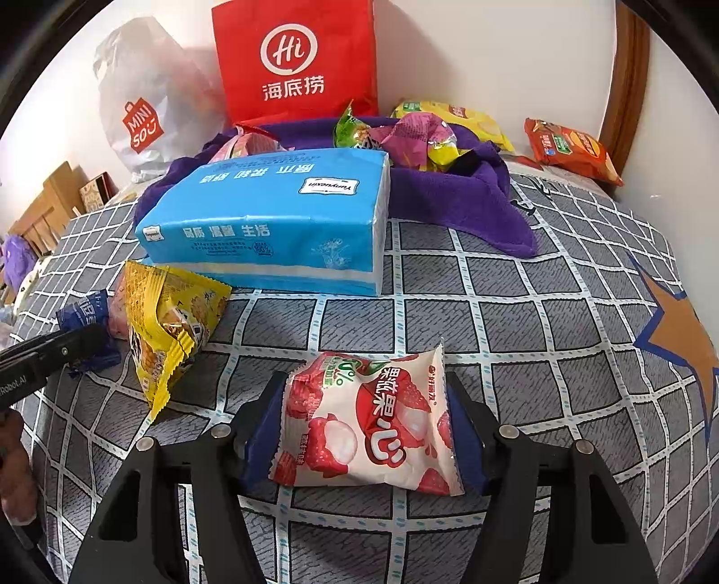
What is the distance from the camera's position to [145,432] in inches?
3.74

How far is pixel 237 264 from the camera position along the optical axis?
0.463 ft

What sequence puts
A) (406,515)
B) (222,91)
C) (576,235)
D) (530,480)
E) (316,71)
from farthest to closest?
(222,91) → (316,71) → (576,235) → (406,515) → (530,480)

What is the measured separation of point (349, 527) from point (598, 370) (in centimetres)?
14.9

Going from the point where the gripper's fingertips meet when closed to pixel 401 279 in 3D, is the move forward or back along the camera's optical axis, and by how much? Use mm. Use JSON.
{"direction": "forward", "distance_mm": 33}

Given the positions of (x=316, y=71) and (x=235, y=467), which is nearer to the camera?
(x=235, y=467)

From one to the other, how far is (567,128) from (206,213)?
0.57 m

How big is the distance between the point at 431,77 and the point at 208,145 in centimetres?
36.7

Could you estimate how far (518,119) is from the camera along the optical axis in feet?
1.19

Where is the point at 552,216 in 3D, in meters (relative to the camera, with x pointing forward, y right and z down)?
(0.207, 0.174, -0.084)

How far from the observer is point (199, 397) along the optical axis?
115mm

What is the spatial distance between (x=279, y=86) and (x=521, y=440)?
1.475 feet

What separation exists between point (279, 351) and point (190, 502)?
0.289 feet

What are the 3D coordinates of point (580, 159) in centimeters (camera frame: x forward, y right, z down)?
(30.2, 35.2, -23.9)

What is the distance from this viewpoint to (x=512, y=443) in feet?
0.21

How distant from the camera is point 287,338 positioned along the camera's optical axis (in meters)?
0.14

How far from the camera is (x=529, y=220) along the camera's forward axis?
198 millimetres

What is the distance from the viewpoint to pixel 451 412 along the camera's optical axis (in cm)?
9.1

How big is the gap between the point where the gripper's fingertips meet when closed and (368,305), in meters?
0.04

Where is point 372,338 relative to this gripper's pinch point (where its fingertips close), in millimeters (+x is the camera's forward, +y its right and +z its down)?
(7, 2, -20)

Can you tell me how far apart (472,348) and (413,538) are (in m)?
0.09

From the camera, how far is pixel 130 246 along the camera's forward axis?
207 millimetres

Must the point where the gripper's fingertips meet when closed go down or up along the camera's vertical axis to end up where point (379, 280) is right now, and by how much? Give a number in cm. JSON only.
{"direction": "up", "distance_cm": 5.0}

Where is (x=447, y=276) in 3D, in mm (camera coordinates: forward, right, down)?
(163, 50, -17)

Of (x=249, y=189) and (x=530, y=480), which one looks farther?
(x=249, y=189)

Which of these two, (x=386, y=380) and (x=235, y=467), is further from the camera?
(x=386, y=380)

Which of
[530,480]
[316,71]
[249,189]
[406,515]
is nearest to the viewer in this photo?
[530,480]
